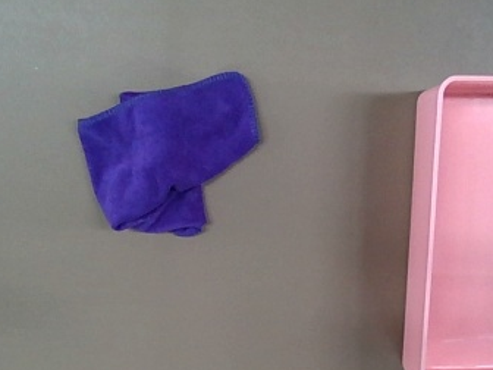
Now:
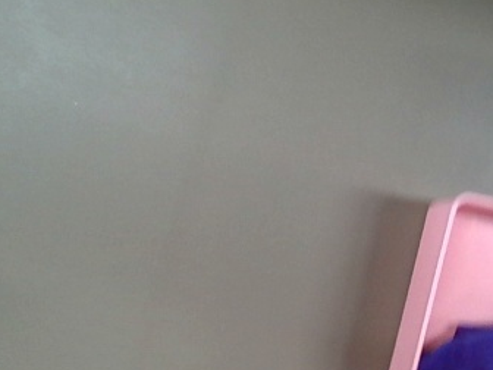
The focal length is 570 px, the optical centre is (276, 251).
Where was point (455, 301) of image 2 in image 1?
[460, 189]
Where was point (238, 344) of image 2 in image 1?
[253, 275]
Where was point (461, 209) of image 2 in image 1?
[449, 93]
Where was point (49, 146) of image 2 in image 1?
[21, 118]
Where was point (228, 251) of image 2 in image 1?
[223, 186]
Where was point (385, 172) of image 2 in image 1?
[365, 71]
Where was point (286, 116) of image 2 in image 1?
[252, 34]
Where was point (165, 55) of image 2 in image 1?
out of view
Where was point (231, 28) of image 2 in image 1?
out of view
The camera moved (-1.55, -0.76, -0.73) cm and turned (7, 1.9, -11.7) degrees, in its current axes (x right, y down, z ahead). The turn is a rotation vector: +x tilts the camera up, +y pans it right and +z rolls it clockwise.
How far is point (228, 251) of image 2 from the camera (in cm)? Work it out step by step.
Match in image 1: (223, 186)
Lens distortion: small
With the camera's turn undone = (223, 186) rotated by (-7, -1.9, 11.7) degrees = (212, 244)
Shift in x = 212 − 228 = -16 px
Pixels from centre = 212 − 276 = -64 px
Depth = (focal length × move right − pixels from centre × move ahead) ÷ shift = (570 × (-1.55) − (-64) × (-0.73)) ÷ (-16) = (-883.5 − 46.72) ÷ (-16) = -930.22 ÷ (-16) = 58.1 cm
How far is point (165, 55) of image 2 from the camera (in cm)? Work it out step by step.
Match in image 1: out of view, so can't triangulate
Depth by eye ≈ 56.1 cm
